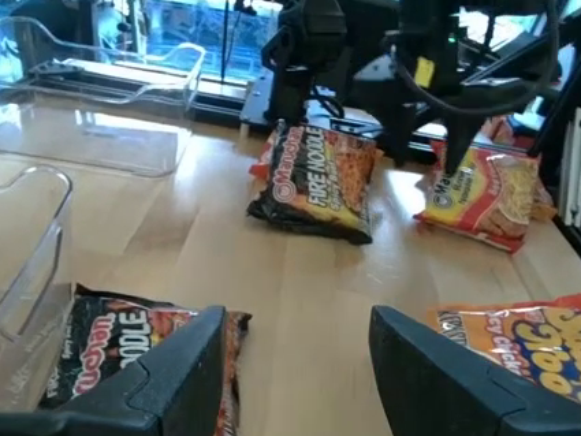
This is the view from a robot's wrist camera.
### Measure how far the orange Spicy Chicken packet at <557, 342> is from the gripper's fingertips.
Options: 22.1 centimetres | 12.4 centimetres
22.1 centimetres

